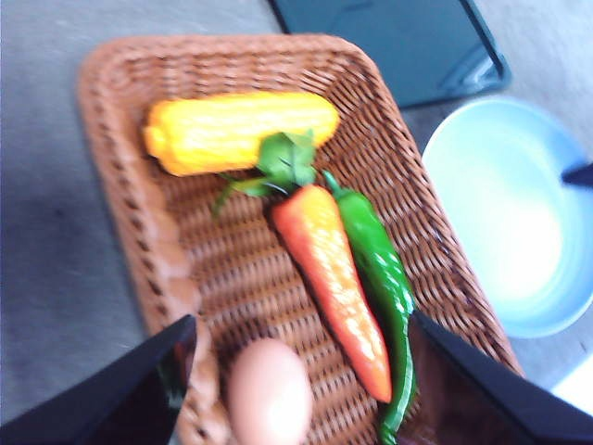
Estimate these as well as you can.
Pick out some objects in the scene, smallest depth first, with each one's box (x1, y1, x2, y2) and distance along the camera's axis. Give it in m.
brown egg: [228, 338, 313, 445], 0.210 m
yellow corn: [144, 92, 339, 176], 0.237 m
orange carrot: [271, 184, 392, 402], 0.254 m
brown wicker basket: [80, 35, 521, 445], 0.262 m
green chili pepper: [323, 172, 415, 445], 0.274 m
light blue plate: [423, 98, 593, 337], 0.416 m

